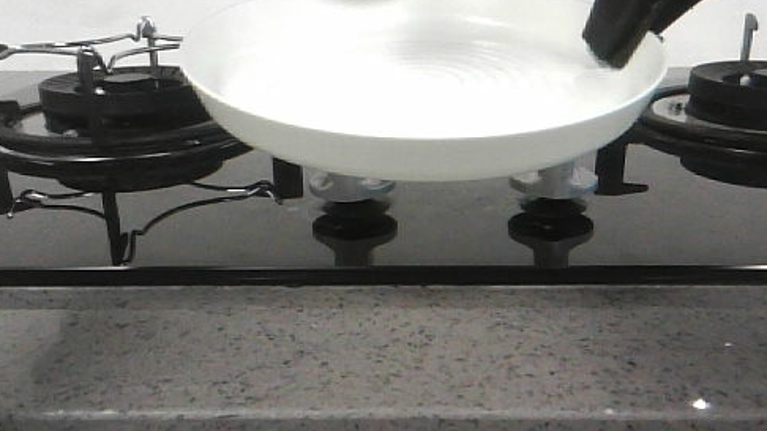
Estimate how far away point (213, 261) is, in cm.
86.8
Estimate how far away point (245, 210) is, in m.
0.845
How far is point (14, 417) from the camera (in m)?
0.234
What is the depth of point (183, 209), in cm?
84.5
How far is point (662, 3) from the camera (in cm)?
30.5
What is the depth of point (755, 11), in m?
0.758
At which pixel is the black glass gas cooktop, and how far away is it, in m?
(682, 234), 0.484 m
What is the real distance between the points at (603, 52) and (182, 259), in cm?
64.7
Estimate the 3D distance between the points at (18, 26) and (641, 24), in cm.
70.2
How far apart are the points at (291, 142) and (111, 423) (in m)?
0.101
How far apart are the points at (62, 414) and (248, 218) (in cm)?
63.0
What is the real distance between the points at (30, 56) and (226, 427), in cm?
71.0
